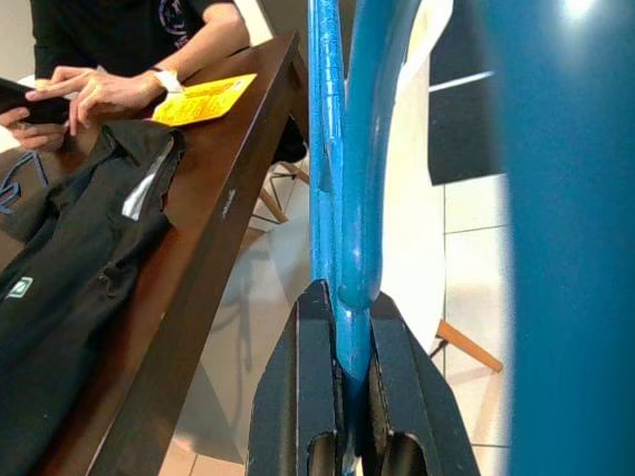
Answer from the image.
Which is at a greater distance from the camera, the spot at <307, 390> or the spot at <58, 69>?
spot at <58, 69>
Determine whether the spot at <336, 70> is located at a distance greater than 80 mm from the camera. Reply YES or NO.
YES
Length of the straight line joining the spot at <336, 70> and the spot at <307, 390> in millimeters? No need to be exact.
92
Which one is more distant from the lens: the spot at <121, 316> or the spot at <578, 425>?
spot at <121, 316>
